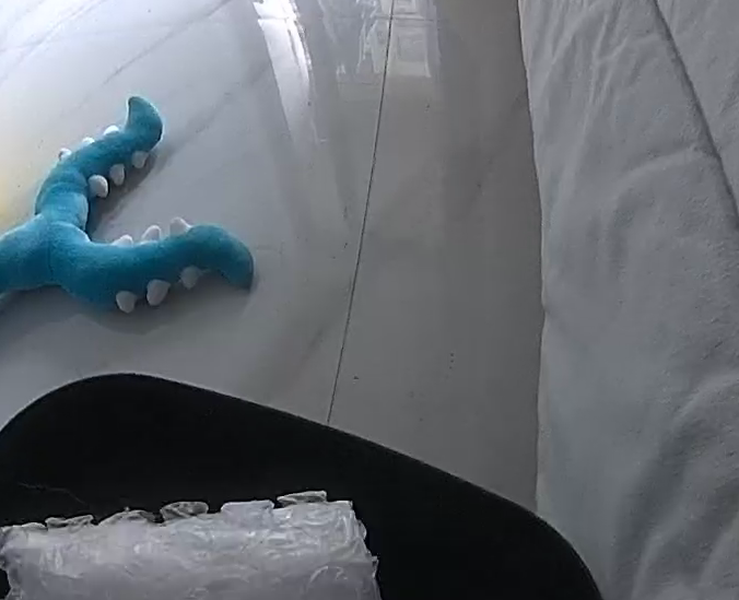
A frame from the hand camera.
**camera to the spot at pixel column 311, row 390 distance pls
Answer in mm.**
523 mm

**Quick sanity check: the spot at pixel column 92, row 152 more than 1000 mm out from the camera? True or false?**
False

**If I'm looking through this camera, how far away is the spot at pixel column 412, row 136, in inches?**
26.9 in

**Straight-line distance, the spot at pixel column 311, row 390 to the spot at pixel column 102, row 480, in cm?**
32.1 cm

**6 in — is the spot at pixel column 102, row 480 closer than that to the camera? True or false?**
False

